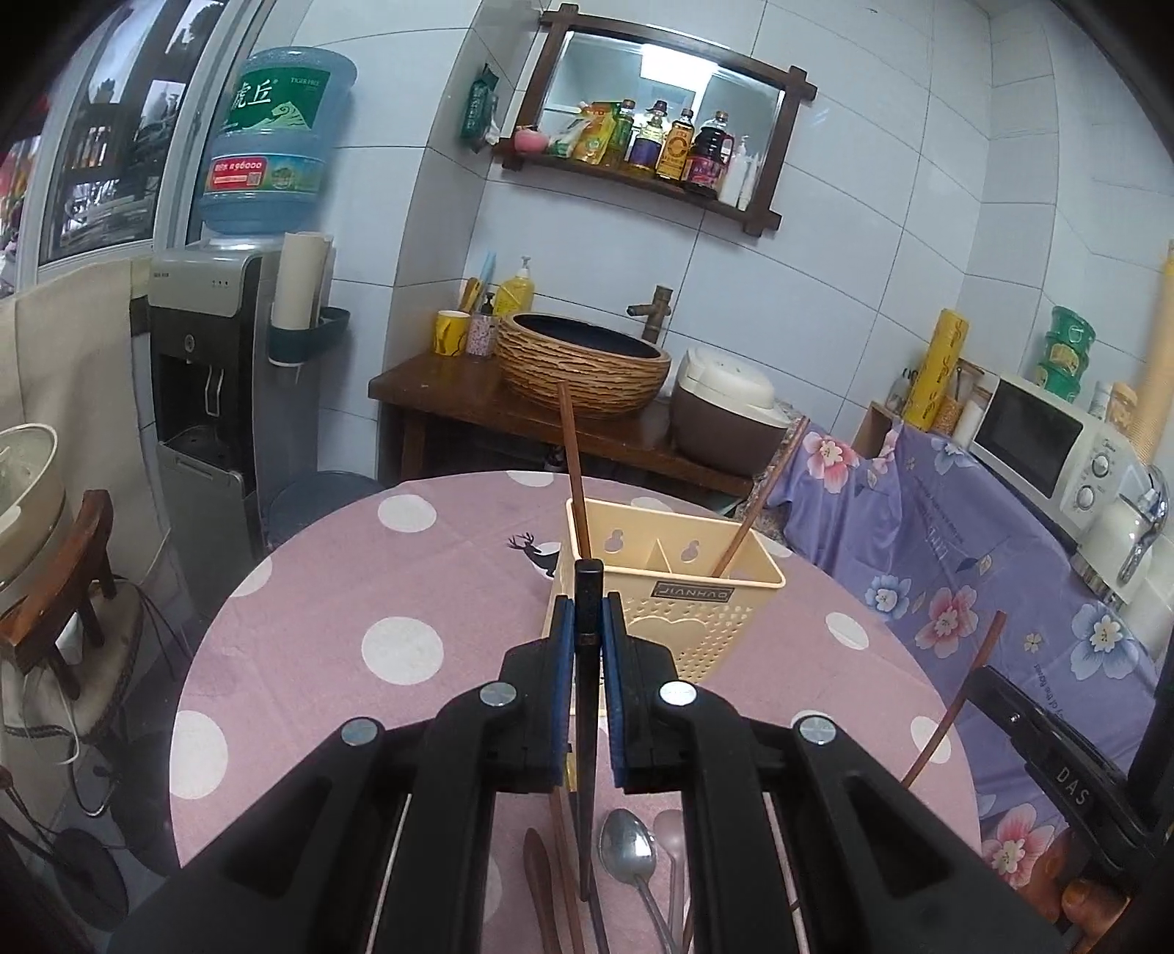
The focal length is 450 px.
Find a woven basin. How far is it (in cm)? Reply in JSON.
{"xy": [584, 363], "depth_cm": 80.2}
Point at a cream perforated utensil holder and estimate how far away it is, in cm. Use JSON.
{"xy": [665, 609], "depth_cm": 26.4}
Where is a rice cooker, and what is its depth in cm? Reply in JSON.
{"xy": [726, 422], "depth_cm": 77.1}
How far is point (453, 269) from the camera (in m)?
1.04
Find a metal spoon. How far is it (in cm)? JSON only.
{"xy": [626, 858], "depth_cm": 21.1}
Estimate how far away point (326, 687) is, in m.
0.27
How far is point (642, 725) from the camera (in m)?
0.07
